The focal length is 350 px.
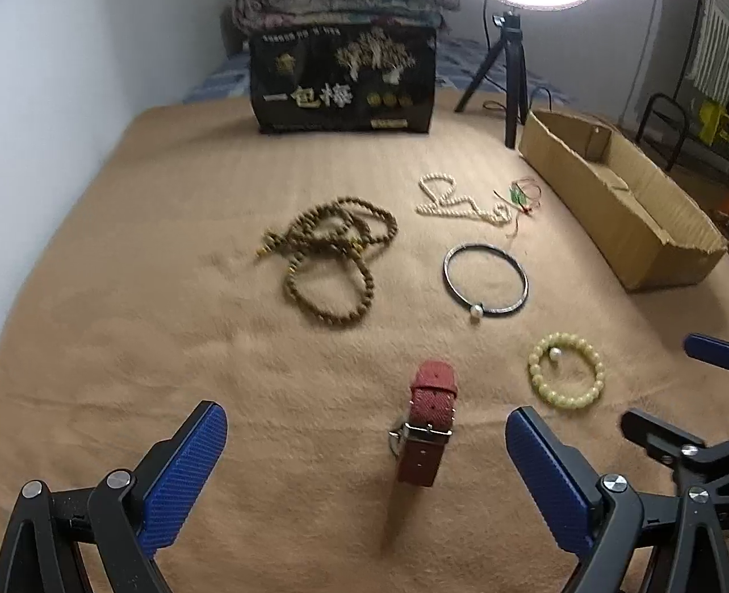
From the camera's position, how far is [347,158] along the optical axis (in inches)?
14.44

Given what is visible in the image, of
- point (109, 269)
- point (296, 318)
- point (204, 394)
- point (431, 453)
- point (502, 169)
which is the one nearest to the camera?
point (431, 453)

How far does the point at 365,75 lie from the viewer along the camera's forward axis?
37.3 cm

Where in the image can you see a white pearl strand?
(460, 203)

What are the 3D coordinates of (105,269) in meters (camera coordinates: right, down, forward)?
(-0.236, -0.027, 0.255)

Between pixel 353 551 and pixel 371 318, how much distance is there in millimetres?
145

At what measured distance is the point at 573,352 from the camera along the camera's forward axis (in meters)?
0.215

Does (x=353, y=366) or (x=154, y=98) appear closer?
(x=353, y=366)

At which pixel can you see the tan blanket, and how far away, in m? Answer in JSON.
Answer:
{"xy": [133, 348], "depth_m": 0.208}

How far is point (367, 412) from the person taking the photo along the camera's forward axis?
7.52 inches

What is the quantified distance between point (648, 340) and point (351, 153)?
35.7 centimetres

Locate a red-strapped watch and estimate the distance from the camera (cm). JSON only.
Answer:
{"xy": [427, 422], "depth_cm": 13.8}

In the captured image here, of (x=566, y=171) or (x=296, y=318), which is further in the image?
(x=566, y=171)

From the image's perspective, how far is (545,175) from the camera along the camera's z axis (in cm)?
35.2

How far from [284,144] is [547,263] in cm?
32.4

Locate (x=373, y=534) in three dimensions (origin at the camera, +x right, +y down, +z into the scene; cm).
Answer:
(0.5, 11.9, 14.7)

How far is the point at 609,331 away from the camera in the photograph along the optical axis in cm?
22.5

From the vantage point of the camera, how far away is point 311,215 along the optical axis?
283 millimetres

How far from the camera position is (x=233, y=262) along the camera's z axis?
261 mm

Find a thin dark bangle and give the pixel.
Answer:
(485, 280)
